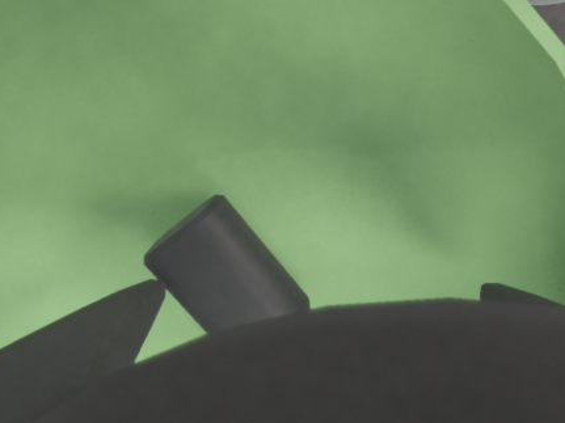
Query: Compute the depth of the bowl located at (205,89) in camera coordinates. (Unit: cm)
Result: Around 12.7 cm.
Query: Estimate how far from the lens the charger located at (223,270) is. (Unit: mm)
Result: Around 119 mm.
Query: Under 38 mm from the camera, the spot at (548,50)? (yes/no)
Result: No.
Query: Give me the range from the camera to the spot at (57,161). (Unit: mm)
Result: Around 128 mm.
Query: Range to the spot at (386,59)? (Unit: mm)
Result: Around 112 mm.
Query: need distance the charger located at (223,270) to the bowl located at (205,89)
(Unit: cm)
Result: Around 5.3 cm.
